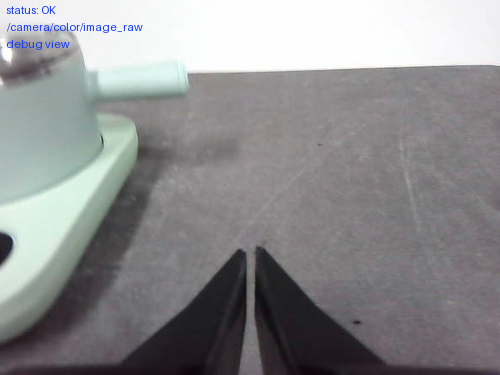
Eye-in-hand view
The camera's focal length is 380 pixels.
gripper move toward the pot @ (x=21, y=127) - left by 0.156 m, up by 0.004 m, forward by 0.151 m
